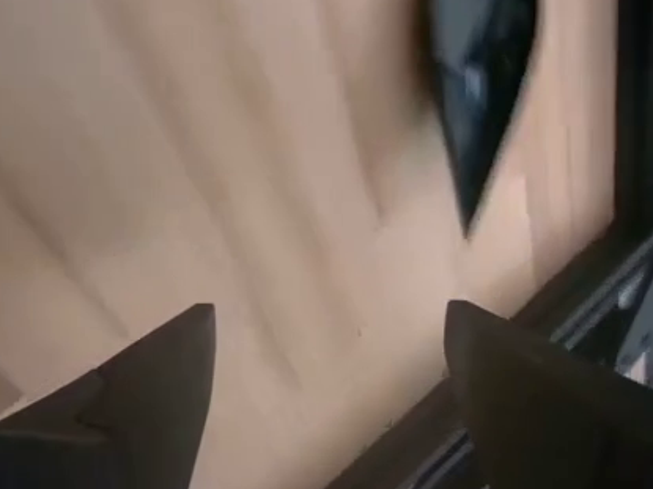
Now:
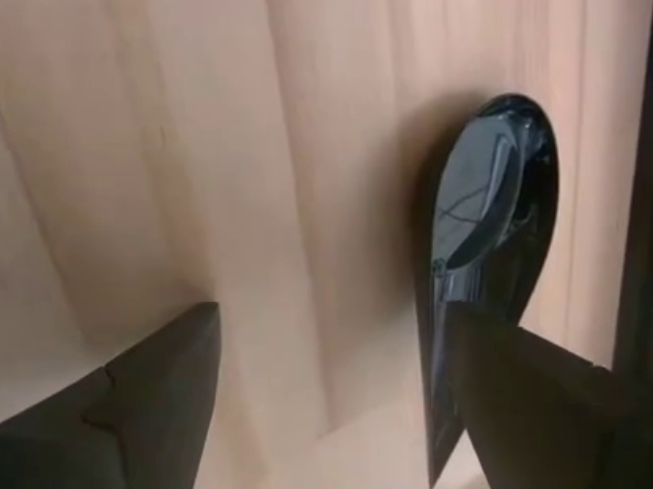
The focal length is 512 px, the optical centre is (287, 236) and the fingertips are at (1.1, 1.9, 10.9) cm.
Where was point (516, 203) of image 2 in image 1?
[508, 0]
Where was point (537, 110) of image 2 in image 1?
out of view
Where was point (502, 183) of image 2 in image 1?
out of view
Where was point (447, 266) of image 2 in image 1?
[455, 68]
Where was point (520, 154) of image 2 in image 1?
out of view
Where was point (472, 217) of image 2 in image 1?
[471, 20]
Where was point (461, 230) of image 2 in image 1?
[463, 32]
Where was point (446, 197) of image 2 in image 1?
[445, 5]
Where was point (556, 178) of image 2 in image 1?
out of view
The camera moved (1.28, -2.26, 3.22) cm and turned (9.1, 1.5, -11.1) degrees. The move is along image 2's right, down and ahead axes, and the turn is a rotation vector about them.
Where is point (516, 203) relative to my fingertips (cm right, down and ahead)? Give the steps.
In image 1: (508, 0)
Lens distortion: small
With the camera's turn undone = (508, 0) rotated by (-9.1, -1.5, 11.1) degrees = (513, 136)
Shift in y = 136 − 203 = -67 px
Pixels from centre = 136 − 236 = -100 px
Depth = (focal length × move down − pixels from centre × move ahead) ÷ shift = (512 × (-2.26) − (-100) × 3.22) ÷ (-67) = (-1157.12 − (-322)) ÷ (-67) = -835.12 ÷ (-67) = 12.5 cm
Right of the camera = (x − centre x) × depth ÷ focal length = (516 − 287) × 12.5 ÷ 512 = 5.6 cm
Down from the camera = (y − centre y) × depth ÷ focal length = (203 − 236) × 12.5 ÷ 512 = -0.8 cm
Offset = (right, down, depth) − fingertips = (5.6, -0.8, 12.5) − (1.1, 1.9, 10.9) = (4.5, -2.7, 1.6) cm
Is that point where the fingertips would close? no
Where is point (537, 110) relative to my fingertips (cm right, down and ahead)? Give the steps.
In image 1: out of view, so can't triangulate
Estimated depth ≈ 12.6 cm
Right of the camera = (x − centre x) × depth ÷ focal length = (537 − 287) × 12.6 ÷ 512 = 6.2 cm
Down from the camera = (y − centre y) × depth ÷ focal length = (110 − 236) × 12.6 ÷ 512 = -3.1 cm
Offset = (right, down, depth) − fingertips = (6.2, -3.1, 12.6) − (1.1, 1.9, 10.9) = (5.1, -5.0, 1.7) cm
Is that point where the fingertips would close? no
